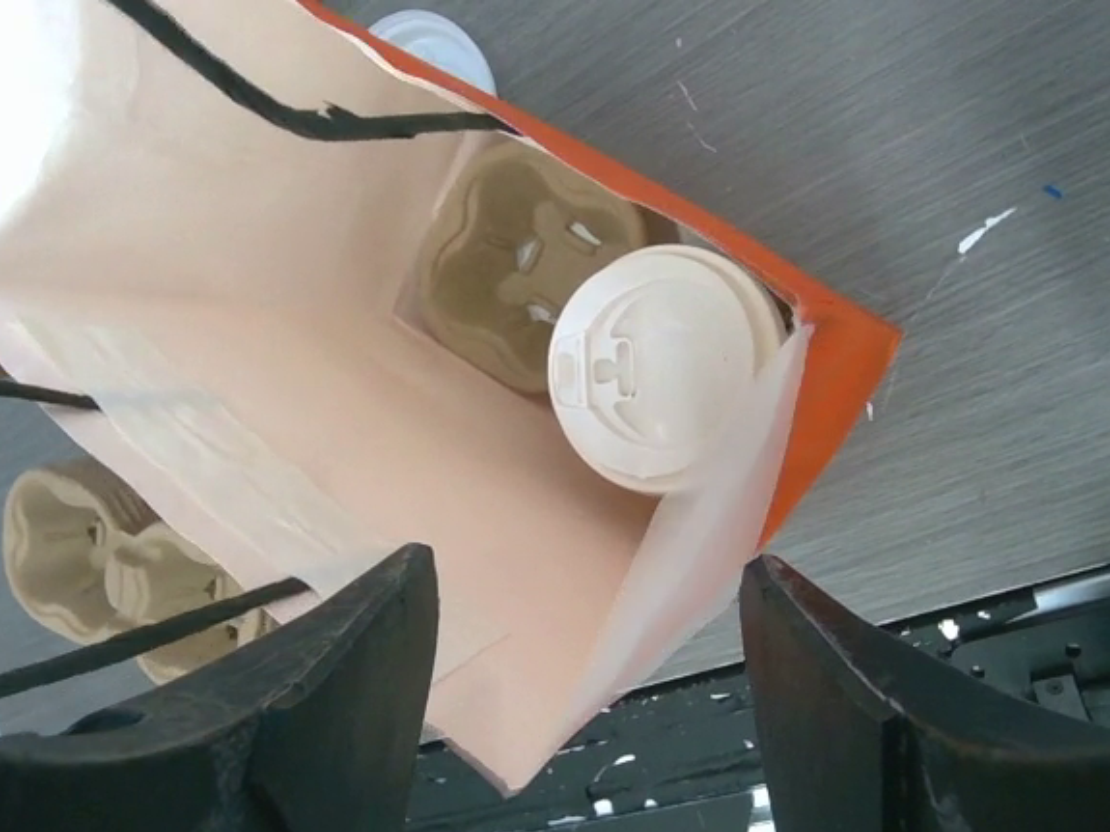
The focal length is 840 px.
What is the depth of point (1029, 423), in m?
0.355
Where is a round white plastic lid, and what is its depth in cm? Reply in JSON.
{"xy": [668, 329], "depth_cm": 28.8}
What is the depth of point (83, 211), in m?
0.244
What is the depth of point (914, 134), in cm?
35.5
